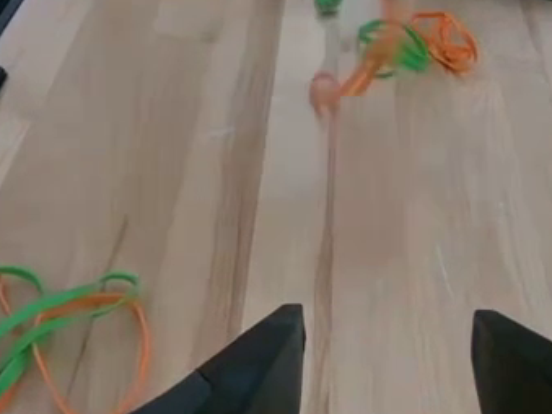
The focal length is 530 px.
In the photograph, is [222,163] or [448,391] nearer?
[448,391]

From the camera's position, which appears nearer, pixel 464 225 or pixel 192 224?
pixel 192 224

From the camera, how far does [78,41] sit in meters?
0.39

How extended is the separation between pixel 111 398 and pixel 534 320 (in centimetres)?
23.5

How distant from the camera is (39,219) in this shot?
300 millimetres

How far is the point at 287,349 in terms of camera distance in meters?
0.08

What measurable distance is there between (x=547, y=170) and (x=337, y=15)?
0.713ft

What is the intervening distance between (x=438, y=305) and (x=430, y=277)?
18mm

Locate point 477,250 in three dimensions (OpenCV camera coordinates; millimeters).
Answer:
(129, 27, 322)

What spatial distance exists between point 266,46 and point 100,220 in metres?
0.19

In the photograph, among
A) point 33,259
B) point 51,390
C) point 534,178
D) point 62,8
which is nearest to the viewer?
point 51,390

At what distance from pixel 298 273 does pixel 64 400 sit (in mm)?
129

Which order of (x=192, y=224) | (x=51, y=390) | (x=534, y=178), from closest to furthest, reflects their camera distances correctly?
1. (x=51, y=390)
2. (x=192, y=224)
3. (x=534, y=178)

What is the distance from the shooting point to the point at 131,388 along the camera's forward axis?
0.818 feet

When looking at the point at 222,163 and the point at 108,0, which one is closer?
the point at 222,163

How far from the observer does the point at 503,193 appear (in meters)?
0.35

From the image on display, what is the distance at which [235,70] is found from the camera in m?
0.39

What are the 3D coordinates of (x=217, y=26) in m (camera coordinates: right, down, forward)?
(-0.043, -0.138, 0.422)

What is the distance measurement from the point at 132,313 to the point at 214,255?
0.05 metres

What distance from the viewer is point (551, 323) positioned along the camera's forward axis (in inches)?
11.62

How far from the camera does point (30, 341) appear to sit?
25.1cm

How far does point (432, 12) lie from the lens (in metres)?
0.46

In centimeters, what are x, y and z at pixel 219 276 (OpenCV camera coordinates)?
(-3.0, 3.8, 29.1)
